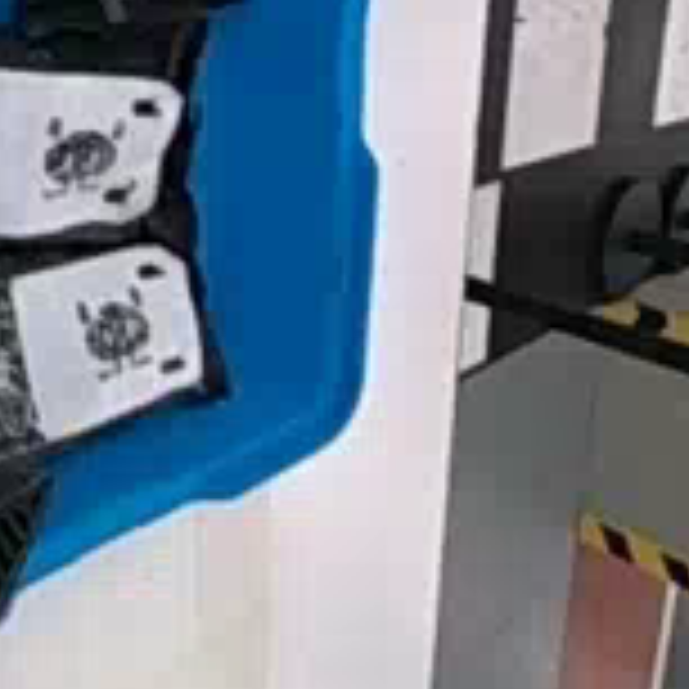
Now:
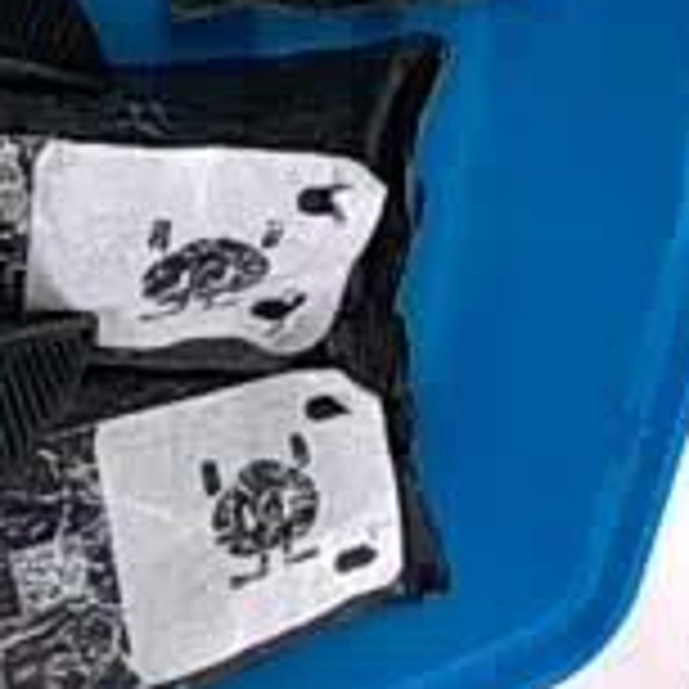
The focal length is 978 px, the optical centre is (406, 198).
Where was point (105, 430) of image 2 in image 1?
[17, 283]
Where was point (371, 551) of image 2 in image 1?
[182, 361]
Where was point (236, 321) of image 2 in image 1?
[96, 206]
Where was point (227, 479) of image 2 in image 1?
[93, 313]
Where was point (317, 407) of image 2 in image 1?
[145, 270]
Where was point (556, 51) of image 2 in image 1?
[255, 45]
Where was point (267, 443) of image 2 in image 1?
[116, 291]
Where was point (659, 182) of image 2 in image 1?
[328, 109]
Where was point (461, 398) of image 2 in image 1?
[231, 285]
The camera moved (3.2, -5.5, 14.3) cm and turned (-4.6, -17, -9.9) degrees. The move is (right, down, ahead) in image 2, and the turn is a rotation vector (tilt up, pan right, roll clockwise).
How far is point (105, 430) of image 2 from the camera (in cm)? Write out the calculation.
Match in image 1: (17, 283)
Lens distortion: small
With the camera's turn undone = (17, 283) rotated by (4.6, 17, 9.9) degrees = (323, 162)
Parallax in y = 162 - 430 = -268 px
Pixels from centre = 162 - 198 = -36 px
Depth = (focal length × move down - pixels from centre × move ahead) / parallax = (978 × (-5.5) - (-36) × 14.3) / (-268) = (-5379 - (-514.8)) / (-268) = -4864.2 / (-268) = 18.1 cm
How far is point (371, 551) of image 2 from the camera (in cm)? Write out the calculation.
Match in image 1: (182, 361)
Lens distortion: small
With the camera's turn undone = (182, 361) rotated by (4.6, 17, 9.9) degrees = (458, 263)
Parallax in y = 263 - 551 = -288 px
Pixels from centre = 263 - 198 = 65 px
Depth = (focal length × move down - pixels from centre × move ahead) / parallax = (978 × (-5.5) - 65 × 14.3) / (-288) = (-5379 - 929.5) / (-288) = -6308.5 / (-288) = 21.9 cm
